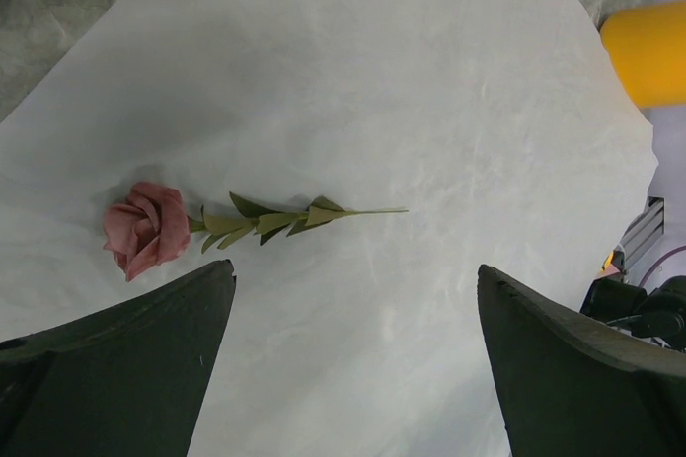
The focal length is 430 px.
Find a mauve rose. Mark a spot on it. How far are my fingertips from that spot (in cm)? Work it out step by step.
Where the fingertips would meet: pixel (353, 272), depth ≈ 14.9 cm
Mauve rose: pixel (146, 222), depth ≈ 21.2 cm
Forward = object depth - fingertip depth = 21.2 - 14.9 = 6.3 cm
Right of the fingertips ≈ -10.6 cm
Down from the fingertips ≈ -1.8 cm
Total distance = √(forward² + right² + down²) = √(6.3² + (-10.6)² + (-1.8)²) = 12.5 cm
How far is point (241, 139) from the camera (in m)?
0.267
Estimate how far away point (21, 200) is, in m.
0.204
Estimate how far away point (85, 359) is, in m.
0.073
